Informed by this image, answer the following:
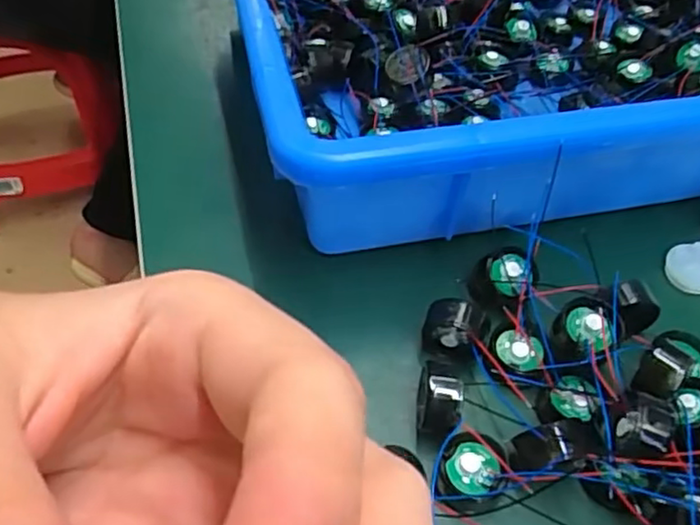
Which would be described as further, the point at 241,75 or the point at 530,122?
the point at 241,75

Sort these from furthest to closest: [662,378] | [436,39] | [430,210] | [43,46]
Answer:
[43,46] → [436,39] → [430,210] → [662,378]

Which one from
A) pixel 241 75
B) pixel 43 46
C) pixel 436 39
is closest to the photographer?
pixel 436 39

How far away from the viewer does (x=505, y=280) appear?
0.23 metres

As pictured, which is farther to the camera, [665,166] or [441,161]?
[665,166]

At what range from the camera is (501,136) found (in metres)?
0.21

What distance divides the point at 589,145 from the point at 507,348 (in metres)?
0.07

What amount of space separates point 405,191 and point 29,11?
0.92m

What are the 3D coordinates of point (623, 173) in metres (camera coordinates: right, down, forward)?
(0.102, -0.033, 0.241)

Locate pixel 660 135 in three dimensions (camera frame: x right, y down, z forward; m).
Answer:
(0.107, -0.044, 0.222)

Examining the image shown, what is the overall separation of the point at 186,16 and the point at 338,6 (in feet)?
0.29

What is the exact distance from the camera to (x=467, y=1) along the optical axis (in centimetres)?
31.5

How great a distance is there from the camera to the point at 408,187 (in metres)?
0.21

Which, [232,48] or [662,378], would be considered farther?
[232,48]

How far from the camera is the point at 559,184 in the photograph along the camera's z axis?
0.769ft

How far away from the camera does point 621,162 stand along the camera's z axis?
0.761ft

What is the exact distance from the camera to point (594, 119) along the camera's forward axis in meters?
0.21

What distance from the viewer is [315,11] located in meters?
0.33

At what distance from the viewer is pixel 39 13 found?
937 millimetres

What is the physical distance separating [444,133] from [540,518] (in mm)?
119

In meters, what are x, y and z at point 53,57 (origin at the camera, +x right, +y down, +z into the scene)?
(-0.431, -0.300, 0.980)

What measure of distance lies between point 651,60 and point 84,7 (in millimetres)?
849

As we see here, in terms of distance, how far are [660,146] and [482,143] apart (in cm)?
7.3
